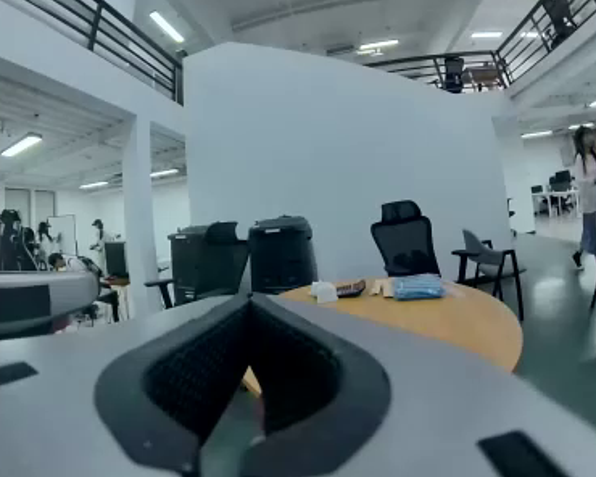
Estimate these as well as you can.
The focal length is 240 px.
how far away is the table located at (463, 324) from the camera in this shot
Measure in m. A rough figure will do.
0.7 metres.
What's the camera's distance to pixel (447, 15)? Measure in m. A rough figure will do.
3.9 metres.
